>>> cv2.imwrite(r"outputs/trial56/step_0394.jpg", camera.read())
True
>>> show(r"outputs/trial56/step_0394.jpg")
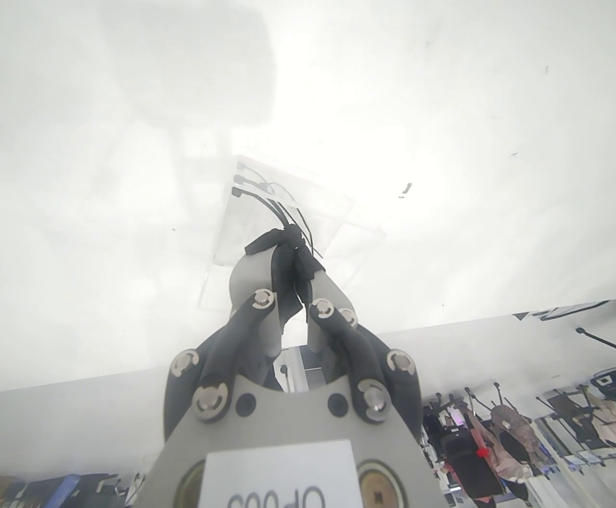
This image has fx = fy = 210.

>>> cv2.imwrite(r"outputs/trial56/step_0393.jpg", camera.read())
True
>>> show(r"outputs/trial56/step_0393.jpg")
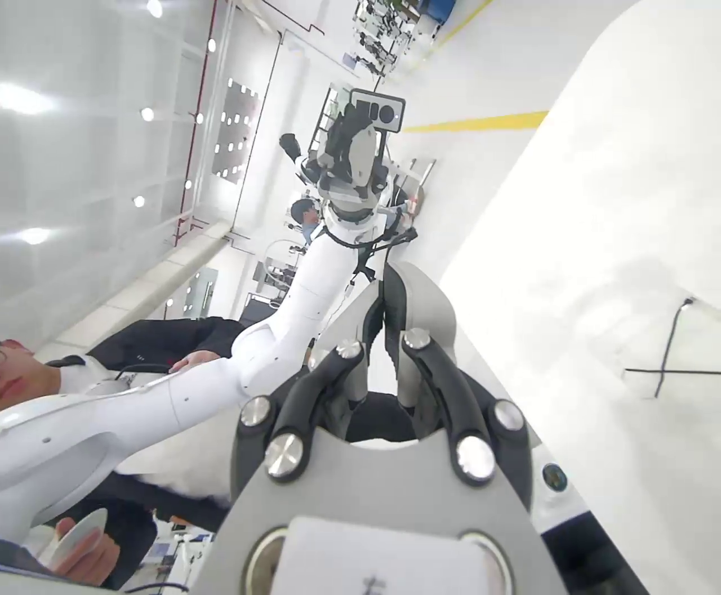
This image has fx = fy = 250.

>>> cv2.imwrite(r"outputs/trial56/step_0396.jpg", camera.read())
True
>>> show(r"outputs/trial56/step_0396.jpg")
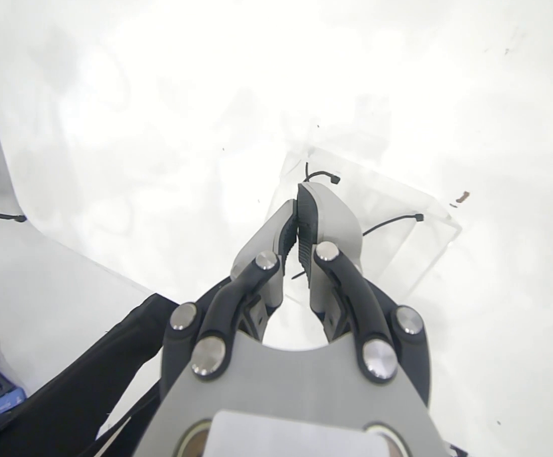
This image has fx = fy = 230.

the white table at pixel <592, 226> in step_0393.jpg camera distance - 33.8 centimeters.
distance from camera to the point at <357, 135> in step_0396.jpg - 13.1 centimeters.
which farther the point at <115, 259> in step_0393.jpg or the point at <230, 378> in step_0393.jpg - The point at <115, 259> in step_0393.jpg.
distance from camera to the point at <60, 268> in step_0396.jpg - 183.8 centimeters.
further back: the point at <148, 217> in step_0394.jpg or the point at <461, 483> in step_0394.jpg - The point at <461, 483> in step_0394.jpg.
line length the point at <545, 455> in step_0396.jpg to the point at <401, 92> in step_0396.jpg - 29.6 centimeters.
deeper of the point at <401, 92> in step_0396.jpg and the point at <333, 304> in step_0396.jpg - The point at <401, 92> in step_0396.jpg.
